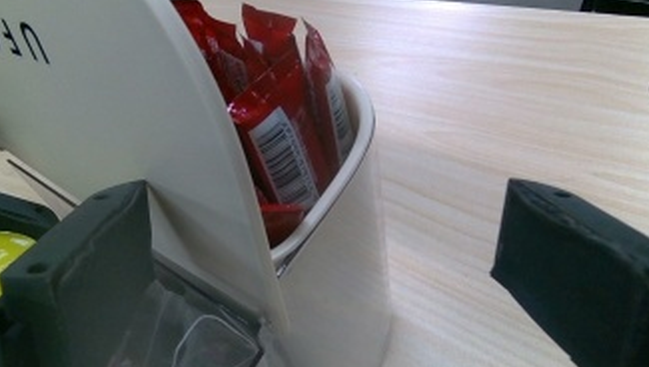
Find the depth of pixel [308, 10]. Measure in centimetres. Roughly is fine.
=> 47 cm
Along the camera's optical axis, how much farther is pixel [464, 174] than pixel [220, 334], in centimetres? Roughly is fine.
=> 16 cm
For the log: distance between pixel [318, 192] and pixel [464, 174], in centimetres? Roughly is fine.
=> 18 cm
Pixel [592, 312] or pixel [318, 192]: which one is farther away from the camera?
=> pixel [318, 192]
is pixel [154, 164] closer than 10 cm to the camera
Return a boolean.
=> true
Need depth of pixel [542, 224] from the camera. Measure in centimetres. Roughly is fine.
=> 8 cm
